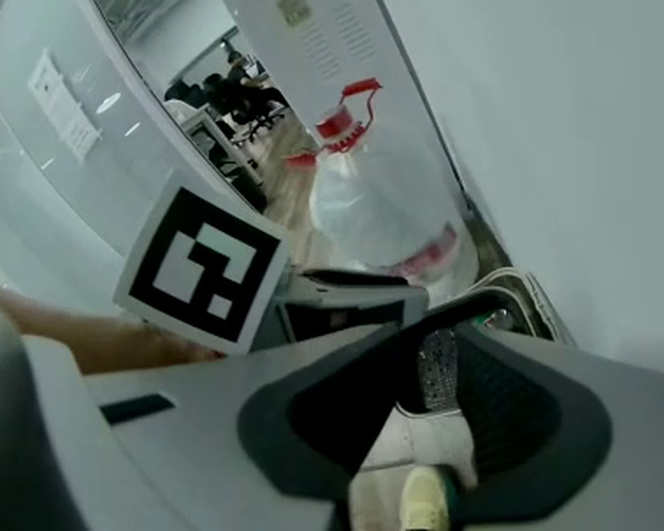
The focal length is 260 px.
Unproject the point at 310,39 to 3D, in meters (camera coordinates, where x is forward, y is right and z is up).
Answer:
(0.426, -0.078, 0.439)

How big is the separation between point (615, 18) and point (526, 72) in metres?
0.08

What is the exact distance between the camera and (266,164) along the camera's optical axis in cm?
256.1

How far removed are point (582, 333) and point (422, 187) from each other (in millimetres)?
332

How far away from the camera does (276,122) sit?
393.1 centimetres

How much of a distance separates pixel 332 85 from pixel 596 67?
56.0 centimetres

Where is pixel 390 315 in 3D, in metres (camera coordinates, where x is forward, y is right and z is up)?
(0.193, 0.041, -0.037)

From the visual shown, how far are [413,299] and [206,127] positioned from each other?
2315mm

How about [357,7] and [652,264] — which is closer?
[652,264]

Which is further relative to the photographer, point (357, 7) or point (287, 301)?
point (357, 7)

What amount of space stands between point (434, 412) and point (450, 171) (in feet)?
1.93

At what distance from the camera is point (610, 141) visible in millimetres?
57

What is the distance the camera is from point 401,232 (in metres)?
0.45

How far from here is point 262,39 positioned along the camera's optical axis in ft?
1.43

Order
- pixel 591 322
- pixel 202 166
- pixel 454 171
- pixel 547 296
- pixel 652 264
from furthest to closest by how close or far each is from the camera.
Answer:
pixel 202 166 → pixel 454 171 → pixel 547 296 → pixel 591 322 → pixel 652 264

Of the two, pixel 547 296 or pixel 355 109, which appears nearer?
pixel 547 296

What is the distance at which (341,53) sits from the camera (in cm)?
44.1

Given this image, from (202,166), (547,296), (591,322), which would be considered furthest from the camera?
(202,166)

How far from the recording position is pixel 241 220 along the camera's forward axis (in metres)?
0.12

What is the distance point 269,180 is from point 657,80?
229.5 centimetres

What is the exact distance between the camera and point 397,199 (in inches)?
16.38

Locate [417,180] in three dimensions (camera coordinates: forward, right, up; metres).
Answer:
(0.418, 0.141, 0.144)

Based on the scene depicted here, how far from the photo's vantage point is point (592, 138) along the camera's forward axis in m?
0.07
